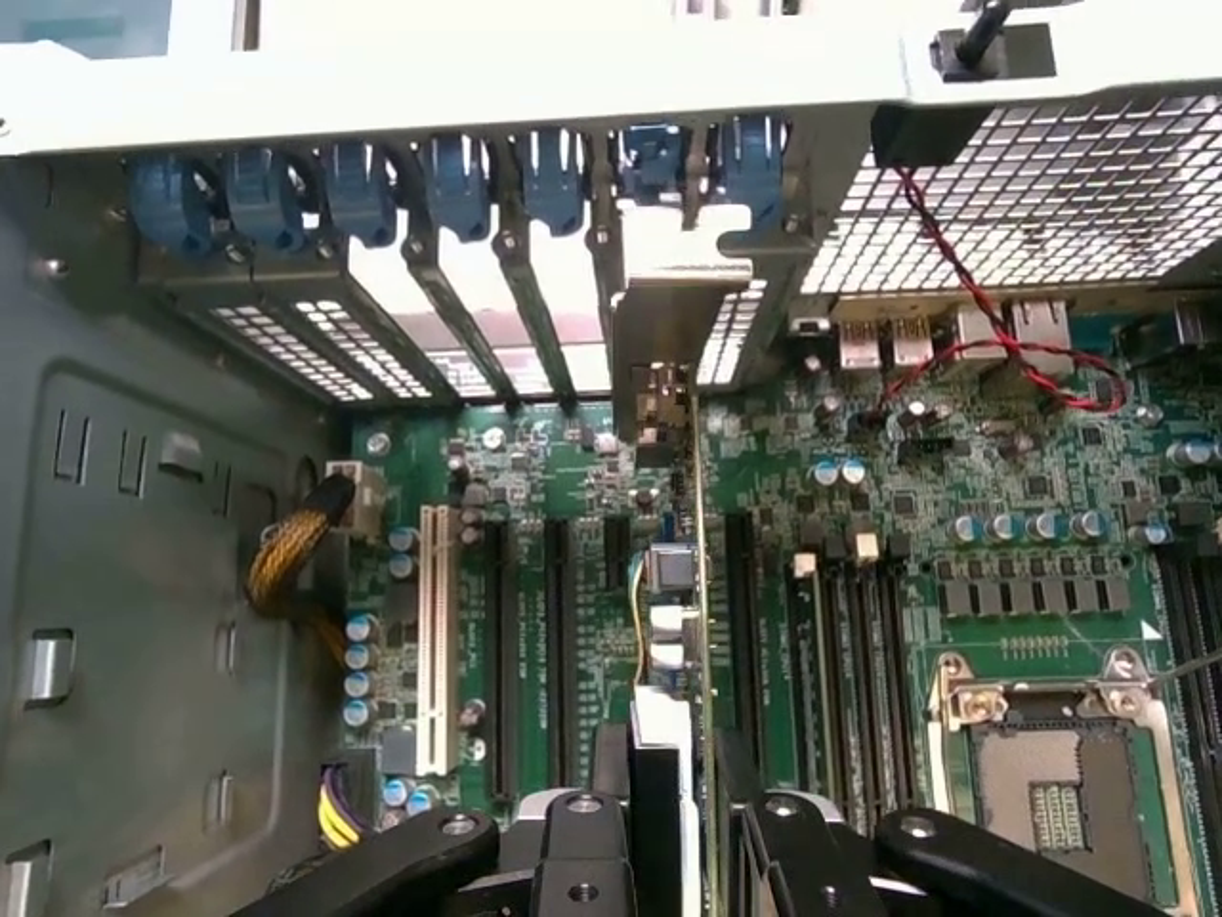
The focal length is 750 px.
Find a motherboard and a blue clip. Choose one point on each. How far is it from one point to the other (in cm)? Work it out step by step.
Motherboard: at (961, 577), depth ≈ 25.1 cm
Blue clip: at (354, 167), depth ≈ 15.1 cm
Gap across the image ≈ 19.6 cm
Depth gap = 25.1 - 15.1 = 10.0 cm
Straight-line distance = √(gap across the image² + depth gap²) = √(19.6² + 10.0²) = 22.0 cm
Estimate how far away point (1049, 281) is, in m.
0.233
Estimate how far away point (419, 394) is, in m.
0.256
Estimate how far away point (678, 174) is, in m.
0.159
